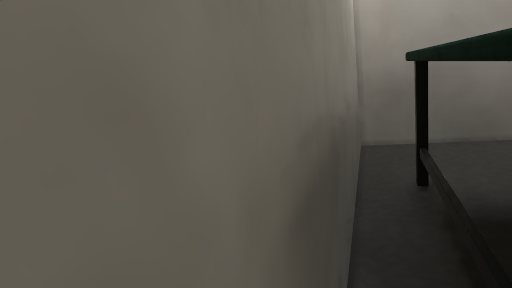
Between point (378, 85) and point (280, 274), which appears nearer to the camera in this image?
point (280, 274)

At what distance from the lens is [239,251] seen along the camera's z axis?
9.72 inches

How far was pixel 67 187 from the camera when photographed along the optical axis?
0.111m

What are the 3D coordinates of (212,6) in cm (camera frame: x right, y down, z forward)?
(-3.3, -10.3, 22.2)

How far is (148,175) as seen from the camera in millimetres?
152

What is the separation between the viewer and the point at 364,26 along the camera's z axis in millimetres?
2513

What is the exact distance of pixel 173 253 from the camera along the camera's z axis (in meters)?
0.167

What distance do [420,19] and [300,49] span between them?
2.387 m

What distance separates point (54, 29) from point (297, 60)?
1.329 ft

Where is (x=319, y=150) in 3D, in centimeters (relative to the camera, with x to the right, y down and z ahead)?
(13.6, 1.4, 63.4)

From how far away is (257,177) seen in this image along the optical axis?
292 mm

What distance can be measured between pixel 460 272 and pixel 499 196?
2.414ft

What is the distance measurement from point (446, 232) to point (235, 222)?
4.489 feet

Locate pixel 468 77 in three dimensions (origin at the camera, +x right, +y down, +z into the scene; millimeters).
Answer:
(1691, -529, 2351)

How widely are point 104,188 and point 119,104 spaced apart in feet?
0.126

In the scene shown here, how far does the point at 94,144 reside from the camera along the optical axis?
123mm

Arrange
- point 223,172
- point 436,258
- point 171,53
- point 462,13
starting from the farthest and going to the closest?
1. point 462,13
2. point 436,258
3. point 223,172
4. point 171,53

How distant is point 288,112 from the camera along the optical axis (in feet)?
1.351

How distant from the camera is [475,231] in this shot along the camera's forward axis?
85.9 cm

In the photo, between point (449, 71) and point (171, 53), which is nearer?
point (171, 53)

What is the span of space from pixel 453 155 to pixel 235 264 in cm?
244.8

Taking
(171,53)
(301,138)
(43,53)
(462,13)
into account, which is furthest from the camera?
(462,13)

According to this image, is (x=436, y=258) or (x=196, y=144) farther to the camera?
(x=436, y=258)
